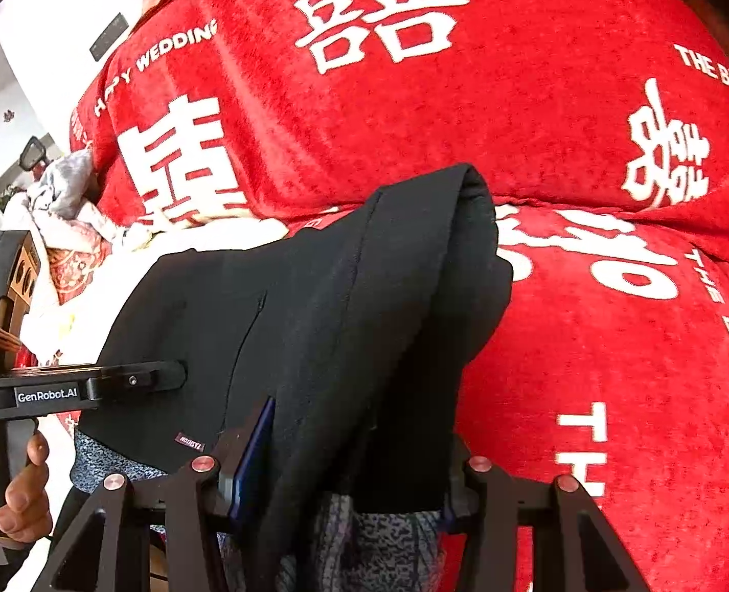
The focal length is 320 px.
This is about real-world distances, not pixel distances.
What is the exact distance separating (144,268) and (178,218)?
141mm

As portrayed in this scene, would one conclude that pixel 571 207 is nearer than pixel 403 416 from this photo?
No

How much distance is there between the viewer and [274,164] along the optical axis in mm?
494

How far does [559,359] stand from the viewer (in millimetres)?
226

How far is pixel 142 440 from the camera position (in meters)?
0.143

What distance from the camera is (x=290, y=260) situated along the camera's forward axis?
17.4cm

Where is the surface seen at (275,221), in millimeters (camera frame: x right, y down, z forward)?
(-161, -139, 554)

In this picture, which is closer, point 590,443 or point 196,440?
point 196,440

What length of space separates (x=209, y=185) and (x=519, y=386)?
24.11 inches

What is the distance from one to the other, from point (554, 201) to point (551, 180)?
0.126 feet

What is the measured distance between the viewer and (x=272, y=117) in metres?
0.436

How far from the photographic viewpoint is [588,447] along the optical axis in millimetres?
169

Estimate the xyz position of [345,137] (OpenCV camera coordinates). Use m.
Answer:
(-0.024, -0.227, 0.412)

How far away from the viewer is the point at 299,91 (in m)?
0.400

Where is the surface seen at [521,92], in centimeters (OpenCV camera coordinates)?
(19.5, -25.3, 29.4)

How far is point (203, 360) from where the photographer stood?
6.59 inches

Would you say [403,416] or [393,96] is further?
[393,96]

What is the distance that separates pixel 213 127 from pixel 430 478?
0.621 meters

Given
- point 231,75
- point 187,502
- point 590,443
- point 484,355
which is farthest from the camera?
point 231,75

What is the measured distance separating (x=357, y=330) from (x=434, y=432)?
3.7 cm

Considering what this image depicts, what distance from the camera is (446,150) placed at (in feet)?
1.243

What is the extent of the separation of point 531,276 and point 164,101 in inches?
27.62

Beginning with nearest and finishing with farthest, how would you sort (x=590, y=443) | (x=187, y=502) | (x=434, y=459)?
(x=187, y=502), (x=434, y=459), (x=590, y=443)
